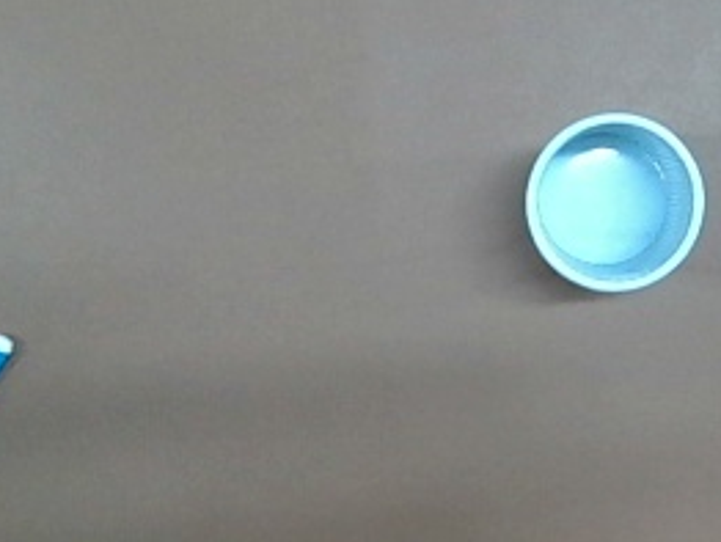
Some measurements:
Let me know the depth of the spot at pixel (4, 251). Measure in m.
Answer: ~0.700 m.
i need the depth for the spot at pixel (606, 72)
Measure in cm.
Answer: ~62.2 cm.
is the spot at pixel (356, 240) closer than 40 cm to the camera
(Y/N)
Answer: N.
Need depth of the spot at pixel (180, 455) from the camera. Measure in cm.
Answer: ~68.8 cm.
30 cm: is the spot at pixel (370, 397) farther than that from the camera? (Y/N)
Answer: Y.
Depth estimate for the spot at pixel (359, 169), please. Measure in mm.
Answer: ~654 mm.
